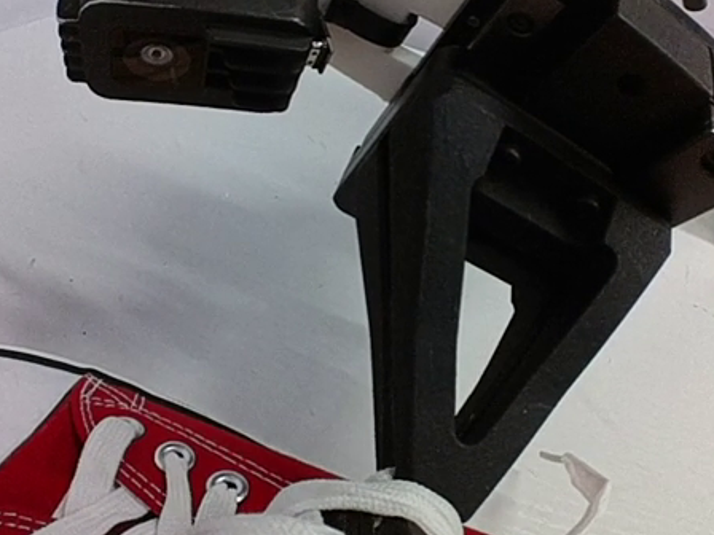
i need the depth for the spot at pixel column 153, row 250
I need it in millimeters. As far as I can tell, the spot at pixel column 153, row 250 is 243 mm from the camera.
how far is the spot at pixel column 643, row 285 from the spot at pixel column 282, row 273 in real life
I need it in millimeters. The Euclidean distance from the spot at pixel column 282, row 273 to the spot at pixel column 643, row 285 measures 174 mm.
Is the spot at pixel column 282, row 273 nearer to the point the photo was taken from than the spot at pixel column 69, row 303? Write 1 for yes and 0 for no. 0
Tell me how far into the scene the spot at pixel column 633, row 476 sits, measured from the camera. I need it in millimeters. The distance between the lens and the spot at pixel column 633, row 476 is 193 mm.
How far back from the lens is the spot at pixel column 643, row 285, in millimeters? In this image, the depth of the spot at pixel column 643, row 285 is roughly 104 mm.
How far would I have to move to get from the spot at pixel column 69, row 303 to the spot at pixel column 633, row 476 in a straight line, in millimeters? The spot at pixel column 633, row 476 lies at a distance from the spot at pixel column 69, row 303 of about 244 mm.
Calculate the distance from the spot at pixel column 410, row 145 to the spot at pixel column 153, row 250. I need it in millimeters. Measured in 3D, the distance from the spot at pixel column 410, row 145 to the spot at pixel column 153, row 250 is 179 mm.
